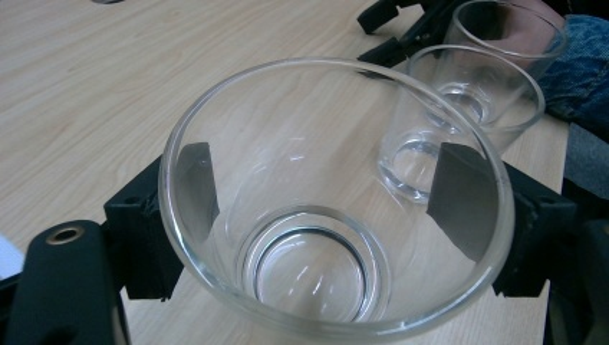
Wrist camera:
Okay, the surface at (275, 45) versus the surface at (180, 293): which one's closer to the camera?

The surface at (180, 293)

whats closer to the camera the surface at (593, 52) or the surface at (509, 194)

The surface at (509, 194)

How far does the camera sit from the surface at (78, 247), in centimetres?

~6.3 cm

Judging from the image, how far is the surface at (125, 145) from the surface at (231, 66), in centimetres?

~12.7 cm

